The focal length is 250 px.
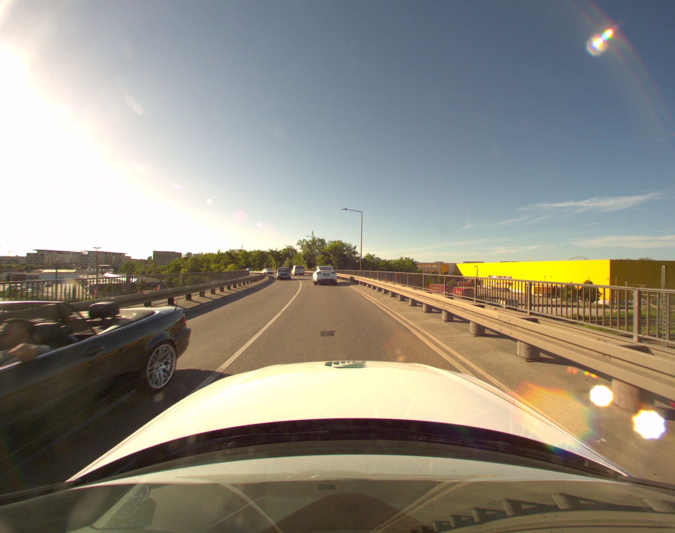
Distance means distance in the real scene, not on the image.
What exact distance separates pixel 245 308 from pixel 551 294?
956cm

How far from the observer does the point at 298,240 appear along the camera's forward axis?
72.0 metres

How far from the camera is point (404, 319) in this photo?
6974 mm

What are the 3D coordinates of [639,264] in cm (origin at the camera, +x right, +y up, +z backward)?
(8923, 12, -7590)

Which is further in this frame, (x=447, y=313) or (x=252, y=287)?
(x=252, y=287)

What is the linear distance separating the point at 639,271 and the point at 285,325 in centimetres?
11427

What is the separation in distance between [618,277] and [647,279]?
901 cm

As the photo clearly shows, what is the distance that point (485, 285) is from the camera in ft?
30.3

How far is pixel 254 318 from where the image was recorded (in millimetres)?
7564

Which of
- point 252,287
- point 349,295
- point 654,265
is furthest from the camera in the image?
point 654,265

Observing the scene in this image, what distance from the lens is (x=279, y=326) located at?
6.59 m

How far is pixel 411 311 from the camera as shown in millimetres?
7889

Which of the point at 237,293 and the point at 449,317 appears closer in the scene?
the point at 449,317

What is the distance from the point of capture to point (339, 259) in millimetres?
59997

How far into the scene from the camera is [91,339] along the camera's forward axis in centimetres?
227

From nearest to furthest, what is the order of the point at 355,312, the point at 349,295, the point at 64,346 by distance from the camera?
the point at 64,346 → the point at 355,312 → the point at 349,295

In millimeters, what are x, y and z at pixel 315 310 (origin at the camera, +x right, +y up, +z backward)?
(-916, -1551, -8696)

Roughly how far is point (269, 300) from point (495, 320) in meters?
9.78

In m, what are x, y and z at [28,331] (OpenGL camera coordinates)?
(-3.87, -0.81, -3.12)

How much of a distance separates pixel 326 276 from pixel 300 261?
2267 inches

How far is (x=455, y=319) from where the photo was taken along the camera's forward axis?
645 centimetres

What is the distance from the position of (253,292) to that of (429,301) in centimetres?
1248

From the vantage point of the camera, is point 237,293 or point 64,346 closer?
point 64,346
